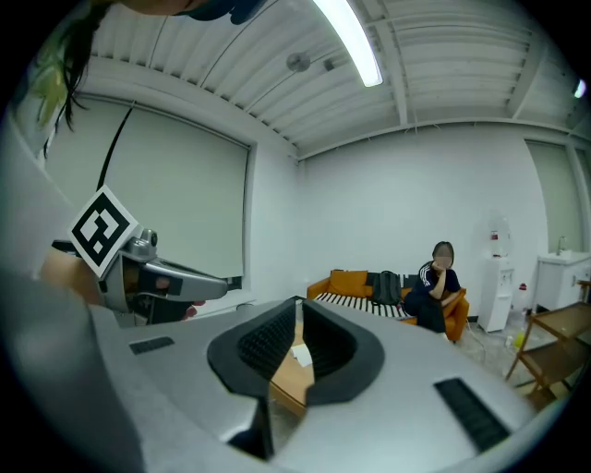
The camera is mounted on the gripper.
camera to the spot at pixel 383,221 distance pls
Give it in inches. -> The spot at pixel 383,221 sits about 67.1 in away.
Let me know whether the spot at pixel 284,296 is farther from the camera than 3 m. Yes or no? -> no
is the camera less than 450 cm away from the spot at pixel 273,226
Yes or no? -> yes
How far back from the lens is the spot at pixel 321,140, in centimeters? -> The camera is 218.5 cm from the spot at pixel 321,140.
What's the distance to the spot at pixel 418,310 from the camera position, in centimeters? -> Looks like 90.1 cm.
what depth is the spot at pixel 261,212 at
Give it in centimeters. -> Looks like 190.6 cm.
